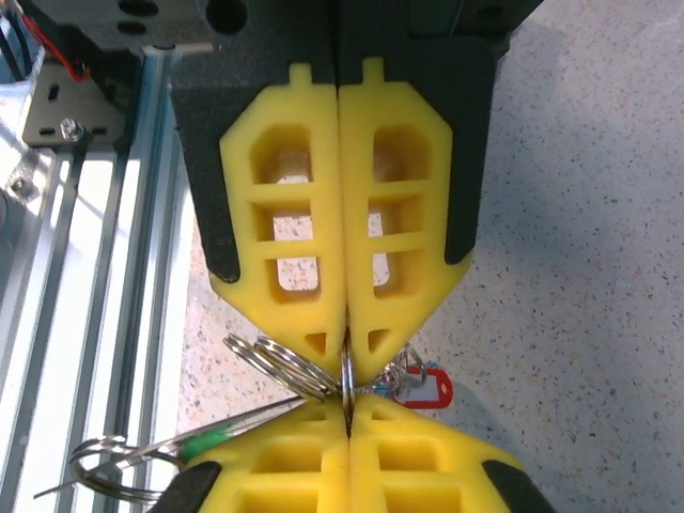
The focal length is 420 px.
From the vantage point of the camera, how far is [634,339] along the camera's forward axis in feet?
0.856

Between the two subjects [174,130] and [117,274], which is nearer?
[117,274]

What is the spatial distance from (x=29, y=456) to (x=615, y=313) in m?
0.352

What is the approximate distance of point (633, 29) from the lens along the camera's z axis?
0.369 metres

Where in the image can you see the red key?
[423, 387]

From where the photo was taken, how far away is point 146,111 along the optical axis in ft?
1.020

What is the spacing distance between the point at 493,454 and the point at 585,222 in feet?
0.902

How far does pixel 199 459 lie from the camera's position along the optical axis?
6.5 cm

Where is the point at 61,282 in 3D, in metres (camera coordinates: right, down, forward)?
(-0.175, 0.014, 0.257)

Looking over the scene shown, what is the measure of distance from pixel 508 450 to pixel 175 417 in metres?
0.187

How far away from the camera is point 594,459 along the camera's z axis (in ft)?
0.766

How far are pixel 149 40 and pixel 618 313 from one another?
294 mm

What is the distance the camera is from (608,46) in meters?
0.359

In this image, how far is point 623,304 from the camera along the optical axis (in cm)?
27.0

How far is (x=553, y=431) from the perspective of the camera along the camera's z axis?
23.8 cm

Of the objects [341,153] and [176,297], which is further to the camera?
[176,297]

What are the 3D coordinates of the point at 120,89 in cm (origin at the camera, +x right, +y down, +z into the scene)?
(-16.4, -12.6, 30.4)
